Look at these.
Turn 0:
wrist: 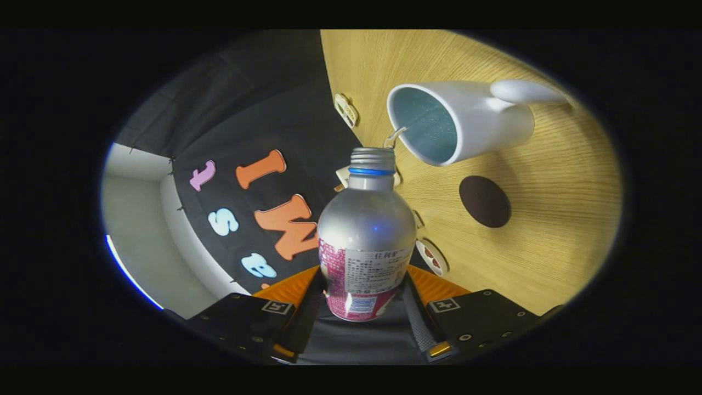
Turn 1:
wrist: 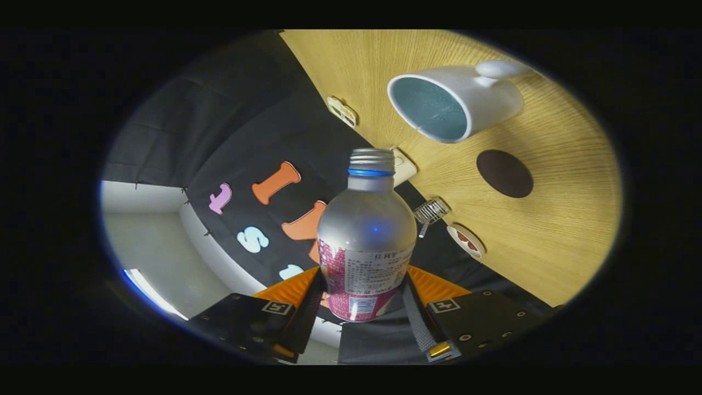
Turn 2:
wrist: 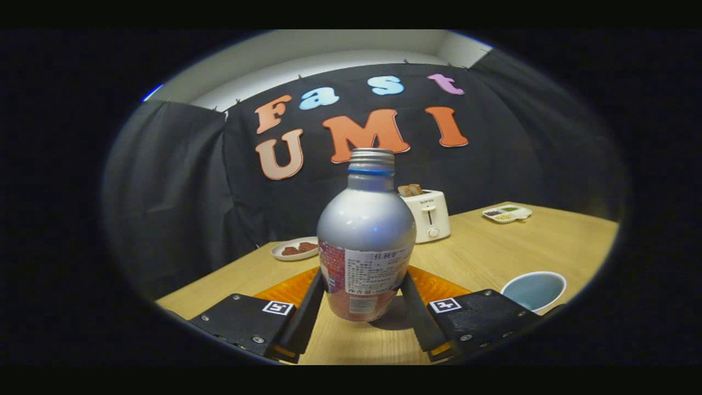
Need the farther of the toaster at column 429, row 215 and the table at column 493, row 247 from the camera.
The toaster

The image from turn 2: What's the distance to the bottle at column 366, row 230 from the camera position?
3.8 inches

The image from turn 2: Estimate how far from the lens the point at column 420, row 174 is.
31.6 inches

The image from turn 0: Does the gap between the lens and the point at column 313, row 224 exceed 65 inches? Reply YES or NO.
NO

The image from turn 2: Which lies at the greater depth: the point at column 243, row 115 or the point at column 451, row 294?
The point at column 243, row 115

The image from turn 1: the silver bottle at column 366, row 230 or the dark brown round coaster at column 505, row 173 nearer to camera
The silver bottle

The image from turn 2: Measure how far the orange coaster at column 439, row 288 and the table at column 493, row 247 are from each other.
14.0 inches

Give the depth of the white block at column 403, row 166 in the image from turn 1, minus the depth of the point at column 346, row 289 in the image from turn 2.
15.6 inches

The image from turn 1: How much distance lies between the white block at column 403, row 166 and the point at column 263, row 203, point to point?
30.3 inches

